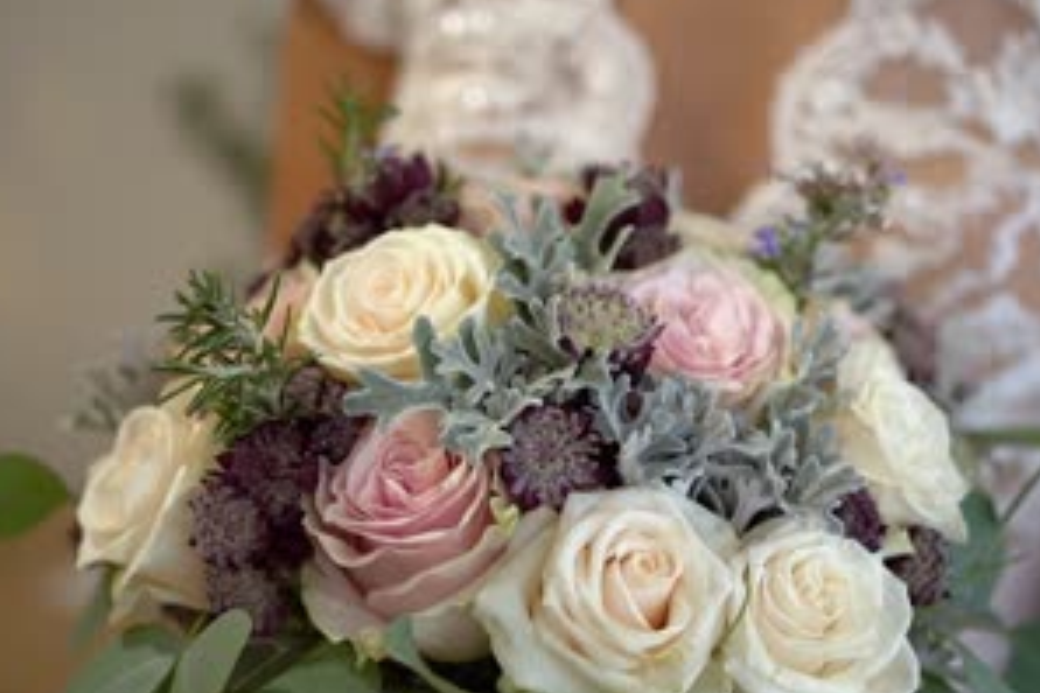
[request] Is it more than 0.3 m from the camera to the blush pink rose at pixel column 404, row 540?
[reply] yes
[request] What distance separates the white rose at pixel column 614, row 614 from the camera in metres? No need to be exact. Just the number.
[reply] 0.63
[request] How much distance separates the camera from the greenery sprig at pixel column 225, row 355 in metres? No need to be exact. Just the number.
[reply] 0.68
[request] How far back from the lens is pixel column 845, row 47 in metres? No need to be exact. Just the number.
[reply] 0.97
